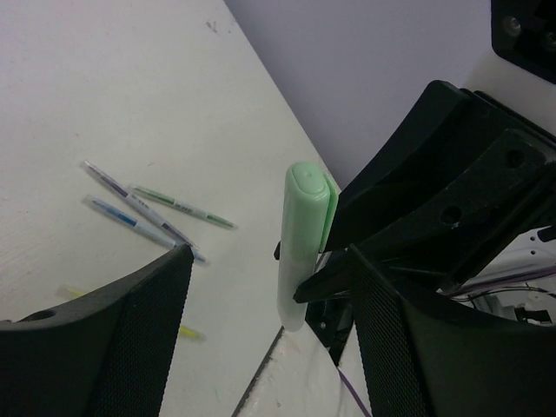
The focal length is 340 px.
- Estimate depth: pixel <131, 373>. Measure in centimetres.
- It's roughly 9.5 cm from the lens.
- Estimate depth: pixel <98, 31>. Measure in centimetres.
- It's roughly 41.2 cm from the lens.
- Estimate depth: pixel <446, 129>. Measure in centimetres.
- It's roughly 16.2 cm from the lens.
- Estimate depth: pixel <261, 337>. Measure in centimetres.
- It's roughly 43.1 cm from the lens.
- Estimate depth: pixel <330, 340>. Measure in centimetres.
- It's roughly 52.3 cm from the lens.
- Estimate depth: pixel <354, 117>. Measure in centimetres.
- It's roughly 72.3 cm from the lens.
